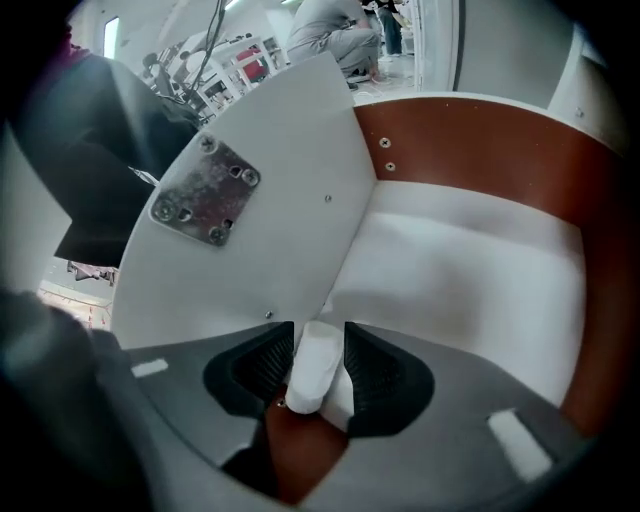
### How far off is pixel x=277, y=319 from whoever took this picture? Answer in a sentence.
It's about 122 mm away.

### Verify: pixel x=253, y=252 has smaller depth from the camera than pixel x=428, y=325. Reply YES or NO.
YES

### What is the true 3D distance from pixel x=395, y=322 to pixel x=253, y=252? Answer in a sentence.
It's about 142 mm.

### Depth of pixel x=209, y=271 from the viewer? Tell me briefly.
Estimated at 76 mm.

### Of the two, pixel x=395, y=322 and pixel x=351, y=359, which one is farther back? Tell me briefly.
Probably pixel x=395, y=322.

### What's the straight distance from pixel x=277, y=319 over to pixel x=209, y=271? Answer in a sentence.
It's about 71 mm.

